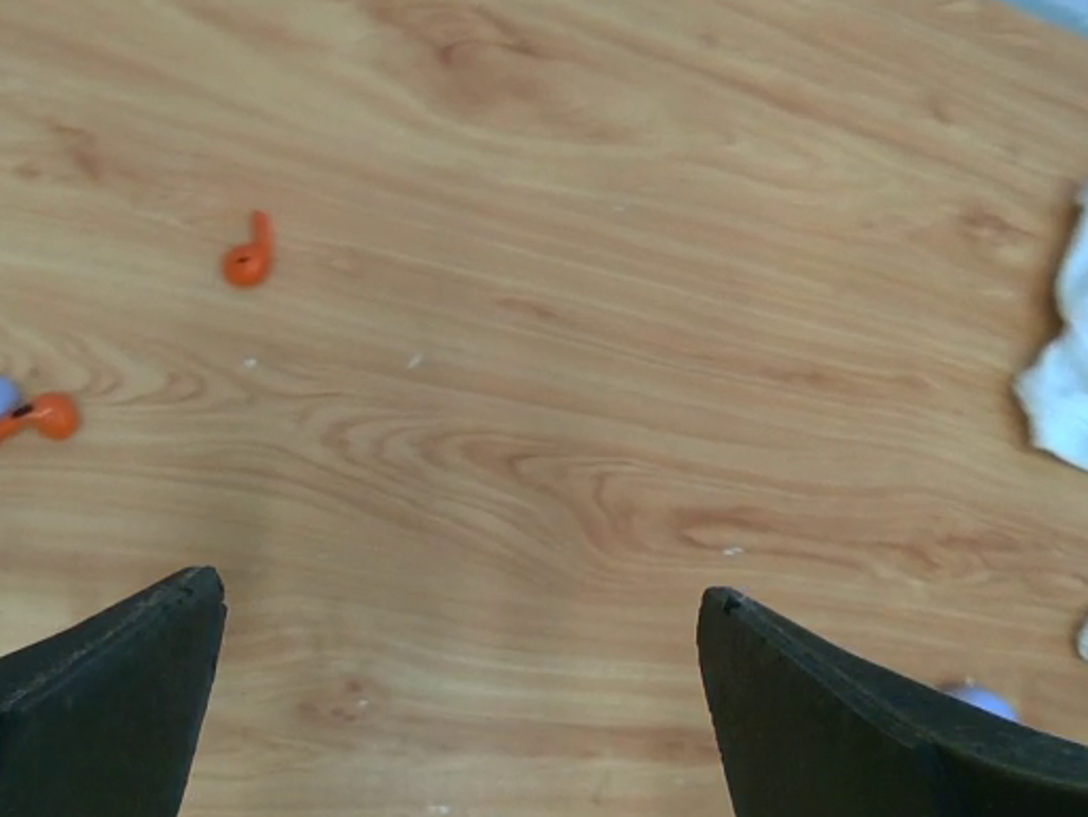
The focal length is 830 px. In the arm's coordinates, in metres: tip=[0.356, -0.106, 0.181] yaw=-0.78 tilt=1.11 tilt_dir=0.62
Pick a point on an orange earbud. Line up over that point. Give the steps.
Orange earbud: at (248, 261)
Going straight down, the gripper lands at: (310, 631)
Error right in the image ≈ -0.035 m
Error up in the image ≈ 0.136 m
Image right, in the arm's axes = (cos(yaw), sin(yaw)) = (cos(-0.78), sin(-0.78)) = (0.711, -0.703)
Image up, in the arm's axes = (-sin(yaw), cos(yaw)) = (0.703, 0.711)
Move = error right × image right + error up × image up = -0.035 × (0.711, -0.703) + 0.136 × (0.703, 0.711) = (0.071, 0.121) m
New position = tip + move = (0.356, -0.106) + (0.071, 0.121) = (0.427, 0.015) m
Length of the move = √(0.071² + 0.121²) = 0.140 m
Lined up already (within 0.02 m)? 0.140 ≥ 0.02, so no
